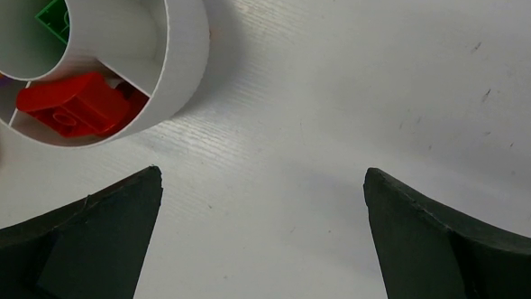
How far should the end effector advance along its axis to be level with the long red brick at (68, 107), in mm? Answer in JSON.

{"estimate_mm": 52}

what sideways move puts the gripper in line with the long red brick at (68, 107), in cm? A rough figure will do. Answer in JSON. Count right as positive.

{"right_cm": -11}

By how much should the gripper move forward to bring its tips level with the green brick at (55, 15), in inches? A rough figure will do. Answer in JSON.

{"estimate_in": 4}

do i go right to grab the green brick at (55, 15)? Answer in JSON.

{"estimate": false}

